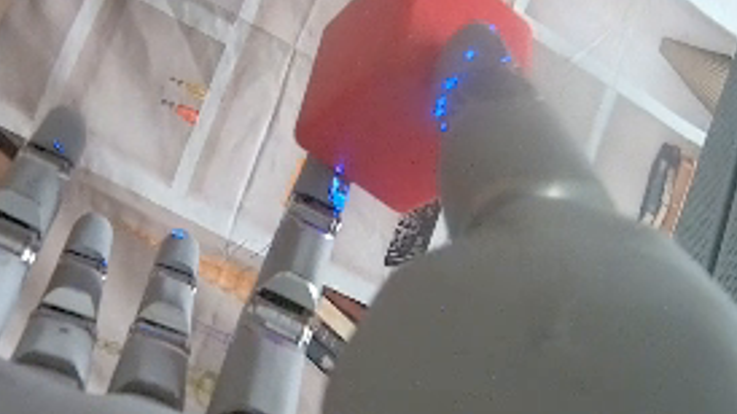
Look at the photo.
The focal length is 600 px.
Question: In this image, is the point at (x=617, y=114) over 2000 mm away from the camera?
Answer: Nope

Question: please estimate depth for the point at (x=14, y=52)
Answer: 539 mm

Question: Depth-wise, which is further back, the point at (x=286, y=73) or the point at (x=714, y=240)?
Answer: The point at (x=714, y=240)

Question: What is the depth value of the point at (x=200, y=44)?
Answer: 621 mm

